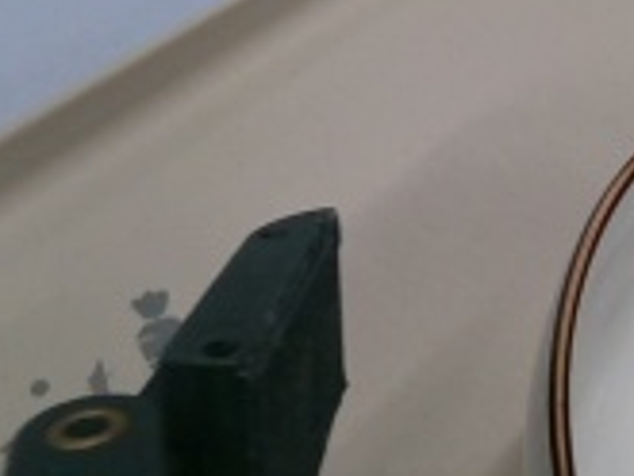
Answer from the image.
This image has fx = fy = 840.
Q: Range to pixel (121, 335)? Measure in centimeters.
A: 15.9
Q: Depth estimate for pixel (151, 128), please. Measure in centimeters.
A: 18.0
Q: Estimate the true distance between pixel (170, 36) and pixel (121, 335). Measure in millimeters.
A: 62
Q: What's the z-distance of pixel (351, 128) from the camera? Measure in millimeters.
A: 181
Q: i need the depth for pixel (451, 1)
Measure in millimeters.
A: 199
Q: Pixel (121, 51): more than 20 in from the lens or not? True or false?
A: False.
